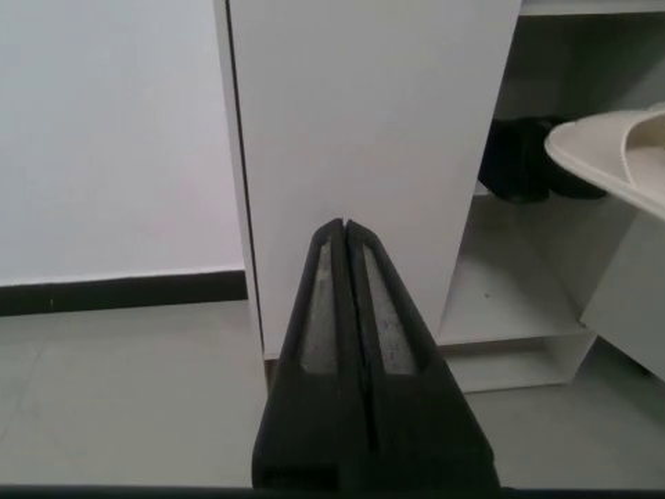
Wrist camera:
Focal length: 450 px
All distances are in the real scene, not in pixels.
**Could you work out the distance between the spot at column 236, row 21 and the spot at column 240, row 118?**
Close to 71 millimetres.

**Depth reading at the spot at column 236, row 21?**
Around 318 millimetres.

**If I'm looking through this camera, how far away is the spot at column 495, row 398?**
698 millimetres, roughly.

